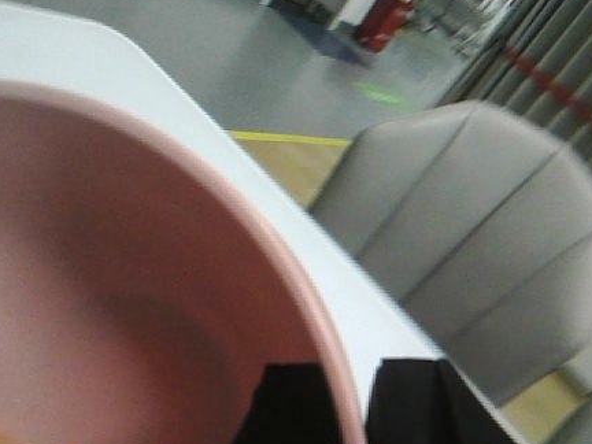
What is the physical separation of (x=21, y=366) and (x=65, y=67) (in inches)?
21.42

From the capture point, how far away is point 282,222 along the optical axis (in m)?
0.646

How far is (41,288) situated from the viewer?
154 millimetres

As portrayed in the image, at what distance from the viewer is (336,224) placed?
1.104 m

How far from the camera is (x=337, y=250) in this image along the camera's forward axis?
67.1cm

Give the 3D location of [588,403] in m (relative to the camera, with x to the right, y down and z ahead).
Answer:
(0.395, 0.245, 0.890)

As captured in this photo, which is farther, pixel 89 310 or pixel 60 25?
pixel 60 25

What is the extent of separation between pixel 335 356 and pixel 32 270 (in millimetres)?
85

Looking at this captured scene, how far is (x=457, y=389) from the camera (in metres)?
0.099

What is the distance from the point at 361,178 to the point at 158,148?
96.4cm

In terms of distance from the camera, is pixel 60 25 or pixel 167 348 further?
pixel 60 25

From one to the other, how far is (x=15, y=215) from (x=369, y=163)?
3.066ft

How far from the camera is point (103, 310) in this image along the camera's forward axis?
0.154 m

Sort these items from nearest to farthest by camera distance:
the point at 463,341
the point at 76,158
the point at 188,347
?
the point at 76,158 < the point at 188,347 < the point at 463,341

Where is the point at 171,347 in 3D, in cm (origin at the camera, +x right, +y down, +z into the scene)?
(-2.7, 2.8, 15.1)

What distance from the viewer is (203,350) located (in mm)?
149

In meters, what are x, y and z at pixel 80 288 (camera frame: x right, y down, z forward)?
(-0.048, 0.015, 0.154)

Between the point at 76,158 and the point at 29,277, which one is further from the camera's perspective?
the point at 29,277

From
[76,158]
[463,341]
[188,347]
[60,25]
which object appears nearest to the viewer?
[76,158]

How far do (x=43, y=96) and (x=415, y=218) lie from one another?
102.3 cm

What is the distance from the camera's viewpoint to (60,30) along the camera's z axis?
705mm

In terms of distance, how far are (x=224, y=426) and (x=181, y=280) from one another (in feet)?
0.108

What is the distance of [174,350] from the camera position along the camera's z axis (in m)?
0.151
